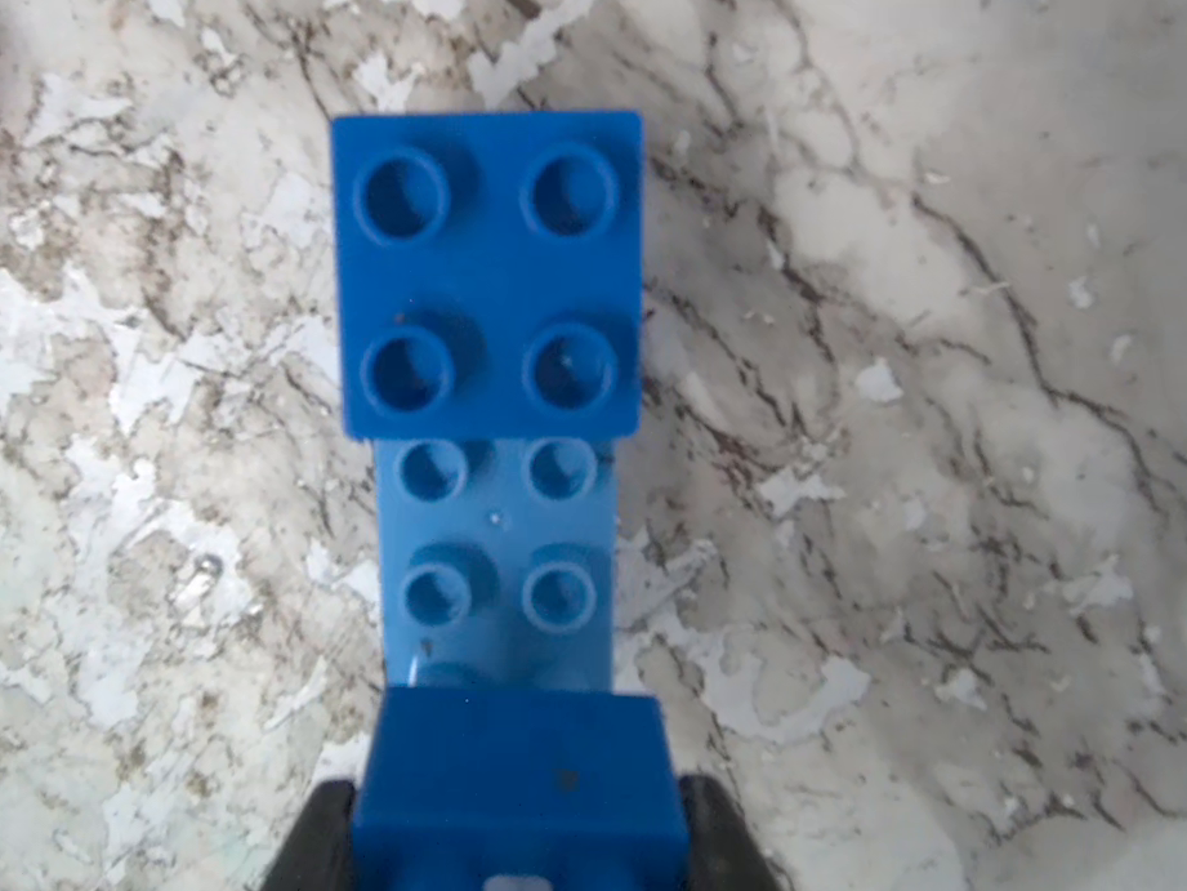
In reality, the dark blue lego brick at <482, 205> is three centimetres wide.
